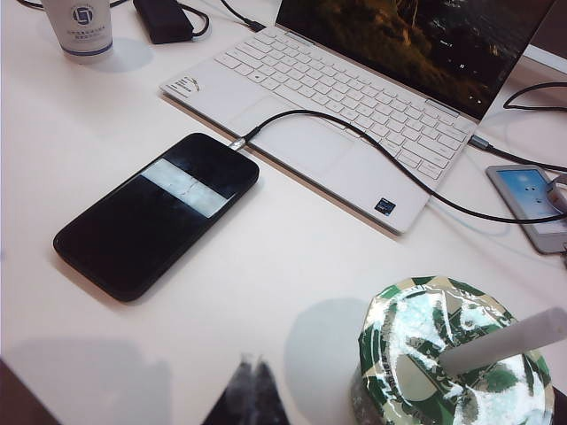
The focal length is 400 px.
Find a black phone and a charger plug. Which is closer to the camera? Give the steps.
Black phone: at (160, 213), depth ≈ 32.1 cm
Charger plug: at (237, 142), depth ≈ 38.4 cm
Comparison: 32.1 < 38.4
Closer: black phone
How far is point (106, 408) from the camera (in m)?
0.242
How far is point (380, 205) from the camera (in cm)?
36.4
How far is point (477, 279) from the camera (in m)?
0.336
